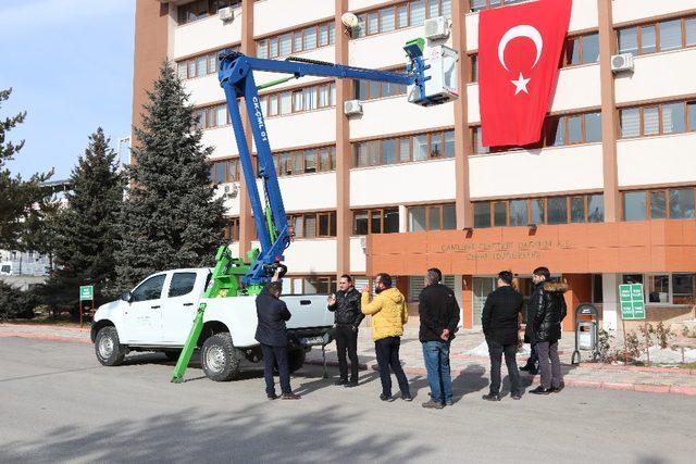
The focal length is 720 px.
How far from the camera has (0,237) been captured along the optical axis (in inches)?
1189

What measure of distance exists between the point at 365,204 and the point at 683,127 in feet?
42.1

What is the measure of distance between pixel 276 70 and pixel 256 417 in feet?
27.4

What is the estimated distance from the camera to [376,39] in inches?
1241

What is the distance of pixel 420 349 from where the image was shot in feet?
59.3

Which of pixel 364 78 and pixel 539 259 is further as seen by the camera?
pixel 539 259

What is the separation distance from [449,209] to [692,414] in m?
20.5

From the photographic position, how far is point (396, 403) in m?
9.84

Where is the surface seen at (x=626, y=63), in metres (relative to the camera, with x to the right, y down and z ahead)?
(9.94, -6.01, 25.58)

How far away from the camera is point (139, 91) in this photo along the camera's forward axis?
3941 centimetres

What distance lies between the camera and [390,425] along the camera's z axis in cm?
820

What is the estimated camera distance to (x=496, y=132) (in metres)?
27.8

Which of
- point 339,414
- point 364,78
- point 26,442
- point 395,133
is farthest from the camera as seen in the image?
point 395,133

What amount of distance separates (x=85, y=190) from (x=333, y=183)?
35.5 ft

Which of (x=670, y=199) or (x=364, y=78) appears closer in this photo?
(x=364, y=78)

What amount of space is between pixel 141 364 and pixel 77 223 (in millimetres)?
18055

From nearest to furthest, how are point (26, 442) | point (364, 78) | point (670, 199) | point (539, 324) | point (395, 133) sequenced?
point (26, 442), point (539, 324), point (364, 78), point (670, 199), point (395, 133)

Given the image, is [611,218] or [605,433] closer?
[605,433]

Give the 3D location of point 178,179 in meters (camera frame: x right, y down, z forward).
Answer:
(-6.38, -1.97, 27.06)

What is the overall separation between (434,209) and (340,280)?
18607 mm

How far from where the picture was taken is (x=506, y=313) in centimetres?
1017

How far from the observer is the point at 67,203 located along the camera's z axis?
32281mm

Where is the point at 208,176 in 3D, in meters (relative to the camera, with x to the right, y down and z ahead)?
(-5.55, -2.20, 28.47)
